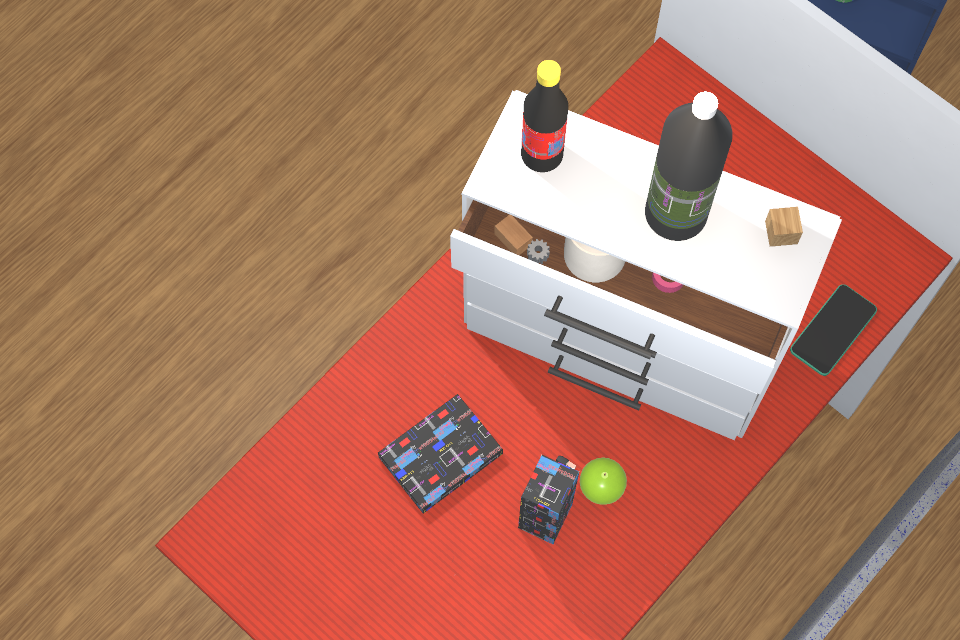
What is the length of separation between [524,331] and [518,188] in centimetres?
39.8

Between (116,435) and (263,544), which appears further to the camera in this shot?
(116,435)

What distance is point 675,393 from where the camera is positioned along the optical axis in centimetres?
256.5

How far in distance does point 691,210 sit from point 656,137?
0.730 metres

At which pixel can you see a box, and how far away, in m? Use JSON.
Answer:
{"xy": [547, 499], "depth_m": 2.415}

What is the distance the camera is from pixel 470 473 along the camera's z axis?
2.599m

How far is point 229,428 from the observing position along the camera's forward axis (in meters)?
3.574

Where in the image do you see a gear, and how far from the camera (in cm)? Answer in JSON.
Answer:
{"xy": [540, 248], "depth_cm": 234.9}

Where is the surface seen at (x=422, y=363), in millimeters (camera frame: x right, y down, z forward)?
(-96, 73, 2697)

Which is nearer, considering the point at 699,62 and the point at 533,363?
the point at 533,363

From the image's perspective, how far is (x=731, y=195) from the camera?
7.417 feet

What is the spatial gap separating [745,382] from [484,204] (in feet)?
1.486

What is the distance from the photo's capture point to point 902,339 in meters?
3.122

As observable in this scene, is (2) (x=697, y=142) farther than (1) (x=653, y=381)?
No

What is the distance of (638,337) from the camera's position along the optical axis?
7.495 feet

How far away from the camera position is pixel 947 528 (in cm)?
349.4

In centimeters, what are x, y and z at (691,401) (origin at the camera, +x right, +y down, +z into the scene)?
(33.6, 12.9, 256.6)

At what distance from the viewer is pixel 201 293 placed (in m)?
3.691

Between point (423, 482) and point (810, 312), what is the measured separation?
2.356 feet
